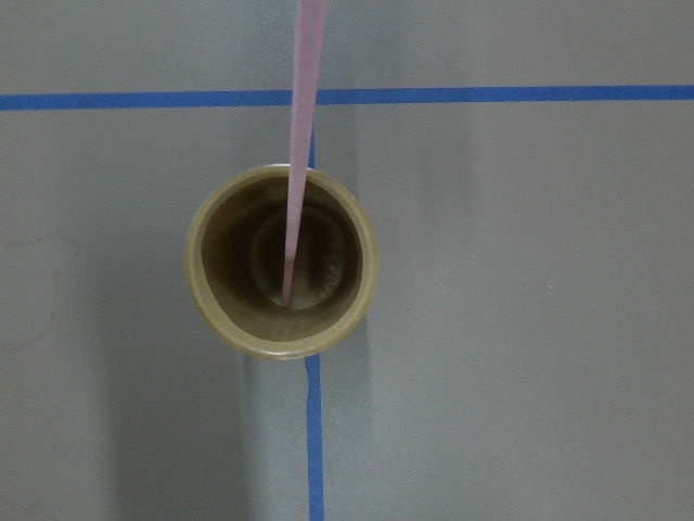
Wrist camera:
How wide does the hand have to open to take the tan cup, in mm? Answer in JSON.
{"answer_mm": 82}
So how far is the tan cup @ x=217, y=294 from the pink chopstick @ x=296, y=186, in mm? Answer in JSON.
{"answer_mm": 63}
